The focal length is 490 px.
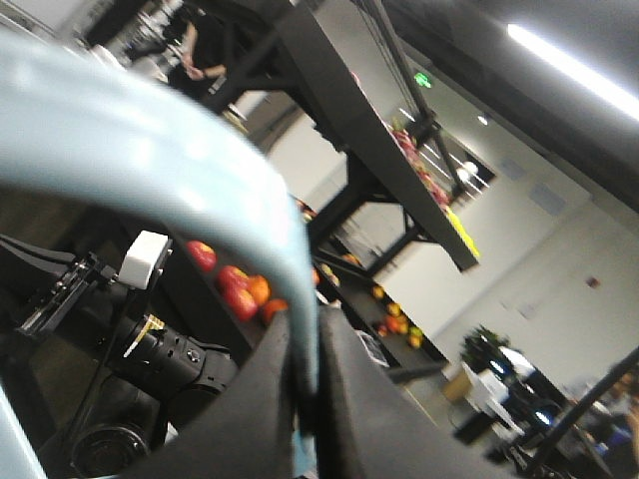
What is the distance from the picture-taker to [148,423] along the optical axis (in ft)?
1.514

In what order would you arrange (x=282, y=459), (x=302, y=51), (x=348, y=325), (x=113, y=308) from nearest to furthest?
1. (x=282, y=459)
2. (x=348, y=325)
3. (x=113, y=308)
4. (x=302, y=51)

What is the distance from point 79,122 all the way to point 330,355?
0.191 ft

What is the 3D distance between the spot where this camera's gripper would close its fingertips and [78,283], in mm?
352

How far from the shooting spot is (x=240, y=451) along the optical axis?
0.207ft

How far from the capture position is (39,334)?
0.376 meters

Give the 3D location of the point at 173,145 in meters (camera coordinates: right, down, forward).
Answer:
(-0.020, -0.011, 0.074)

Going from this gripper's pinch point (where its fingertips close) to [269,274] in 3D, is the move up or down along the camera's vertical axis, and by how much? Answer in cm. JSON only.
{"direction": "up", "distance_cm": 2.0}

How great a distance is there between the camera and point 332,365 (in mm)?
90

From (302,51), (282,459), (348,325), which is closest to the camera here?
(282,459)

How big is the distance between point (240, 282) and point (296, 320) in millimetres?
1331

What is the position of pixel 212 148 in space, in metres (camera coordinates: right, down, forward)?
(-0.015, -0.012, 0.079)

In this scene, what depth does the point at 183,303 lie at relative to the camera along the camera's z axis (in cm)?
129.4

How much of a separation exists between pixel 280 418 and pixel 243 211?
0.105 feet

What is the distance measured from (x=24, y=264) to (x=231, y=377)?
0.675ft

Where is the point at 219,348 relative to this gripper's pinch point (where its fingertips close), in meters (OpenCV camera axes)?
(-0.088, 0.098, 0.373)

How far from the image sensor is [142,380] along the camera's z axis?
43.0 centimetres

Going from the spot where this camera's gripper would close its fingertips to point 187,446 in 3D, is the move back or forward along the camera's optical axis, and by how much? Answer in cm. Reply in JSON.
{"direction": "back", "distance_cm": 5.6}

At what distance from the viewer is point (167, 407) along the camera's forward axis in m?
0.441

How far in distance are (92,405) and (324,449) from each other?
45.7 cm

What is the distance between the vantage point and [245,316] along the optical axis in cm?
135.3

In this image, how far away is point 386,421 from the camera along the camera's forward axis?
0.072 metres

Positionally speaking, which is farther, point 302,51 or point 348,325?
point 302,51

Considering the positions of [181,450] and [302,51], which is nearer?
[181,450]

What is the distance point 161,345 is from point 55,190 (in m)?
0.402

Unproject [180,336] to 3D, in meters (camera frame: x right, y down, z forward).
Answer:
(-0.119, 0.109, 0.465)
